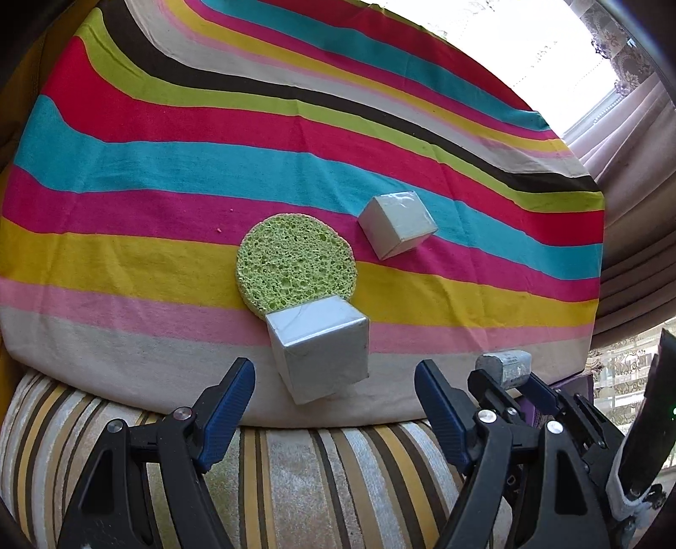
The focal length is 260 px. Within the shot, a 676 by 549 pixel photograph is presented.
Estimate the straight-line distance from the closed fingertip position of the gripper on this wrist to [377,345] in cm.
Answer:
5.4

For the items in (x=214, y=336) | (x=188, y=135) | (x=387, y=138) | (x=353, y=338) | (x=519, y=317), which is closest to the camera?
(x=353, y=338)

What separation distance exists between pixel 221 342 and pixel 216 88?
0.289 metres

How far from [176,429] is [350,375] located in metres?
0.090

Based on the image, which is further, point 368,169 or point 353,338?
point 368,169

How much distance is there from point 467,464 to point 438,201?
260 millimetres

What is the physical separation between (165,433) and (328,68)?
0.484 metres

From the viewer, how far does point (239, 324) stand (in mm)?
151

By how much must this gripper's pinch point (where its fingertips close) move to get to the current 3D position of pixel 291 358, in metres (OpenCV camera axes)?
(-0.018, -0.006, -0.020)

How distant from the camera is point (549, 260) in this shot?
1.083 feet

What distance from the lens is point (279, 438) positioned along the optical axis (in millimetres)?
133

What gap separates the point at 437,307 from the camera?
0.205m

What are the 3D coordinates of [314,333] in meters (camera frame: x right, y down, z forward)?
(-0.009, 0.019, 0.115)

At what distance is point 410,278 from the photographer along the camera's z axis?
0.204m

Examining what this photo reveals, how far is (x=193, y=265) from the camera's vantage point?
0.152m

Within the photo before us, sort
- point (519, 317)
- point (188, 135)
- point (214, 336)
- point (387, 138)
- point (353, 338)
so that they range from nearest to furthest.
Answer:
1. point (353, 338)
2. point (214, 336)
3. point (188, 135)
4. point (519, 317)
5. point (387, 138)

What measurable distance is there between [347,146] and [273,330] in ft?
0.693

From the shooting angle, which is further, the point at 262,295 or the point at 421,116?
the point at 421,116

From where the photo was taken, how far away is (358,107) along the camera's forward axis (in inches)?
11.08

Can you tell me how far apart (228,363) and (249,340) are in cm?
2.0

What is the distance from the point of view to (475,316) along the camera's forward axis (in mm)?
217

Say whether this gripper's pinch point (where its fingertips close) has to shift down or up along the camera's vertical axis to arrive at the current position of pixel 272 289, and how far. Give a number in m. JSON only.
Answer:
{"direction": "up", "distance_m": 0.036}

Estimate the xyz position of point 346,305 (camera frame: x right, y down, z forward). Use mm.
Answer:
(7, 7, 137)

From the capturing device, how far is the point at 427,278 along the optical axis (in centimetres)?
21.0

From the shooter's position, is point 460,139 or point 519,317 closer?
point 519,317

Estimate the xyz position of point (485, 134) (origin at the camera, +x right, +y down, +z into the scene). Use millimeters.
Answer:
(314, -326, 398)

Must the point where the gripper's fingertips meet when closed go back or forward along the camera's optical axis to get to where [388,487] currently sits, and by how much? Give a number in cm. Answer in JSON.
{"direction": "back", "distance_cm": 2.4}
